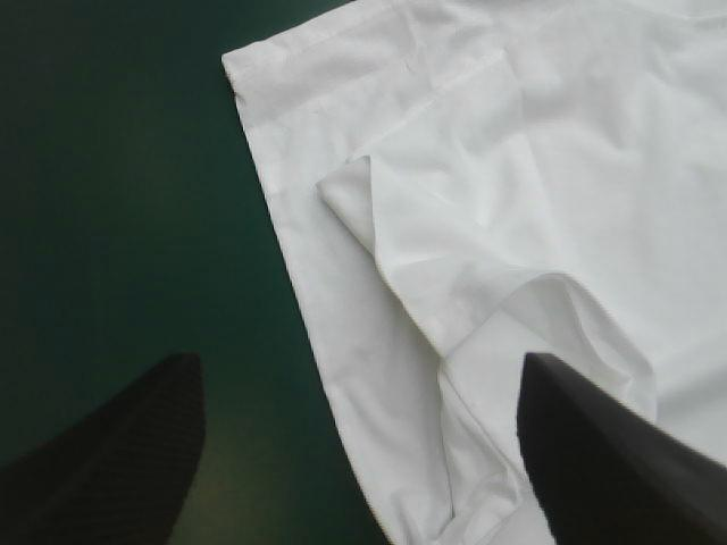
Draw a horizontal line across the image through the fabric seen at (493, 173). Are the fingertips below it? yes
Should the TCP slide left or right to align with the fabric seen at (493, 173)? right
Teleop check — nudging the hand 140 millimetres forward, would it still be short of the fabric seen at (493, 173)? yes
